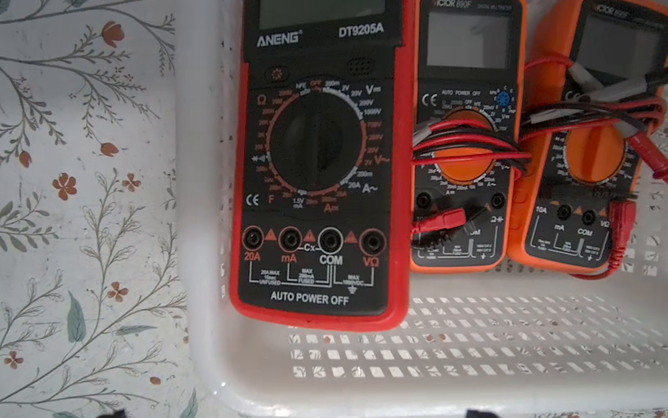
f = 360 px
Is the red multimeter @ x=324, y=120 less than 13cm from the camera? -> no
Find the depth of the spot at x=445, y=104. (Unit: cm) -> 23.9cm
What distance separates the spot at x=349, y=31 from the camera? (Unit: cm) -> 17.4cm
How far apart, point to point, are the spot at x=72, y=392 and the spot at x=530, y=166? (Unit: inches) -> 14.1in
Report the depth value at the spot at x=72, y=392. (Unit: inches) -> 9.3in
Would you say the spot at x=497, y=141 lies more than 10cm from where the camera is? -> yes
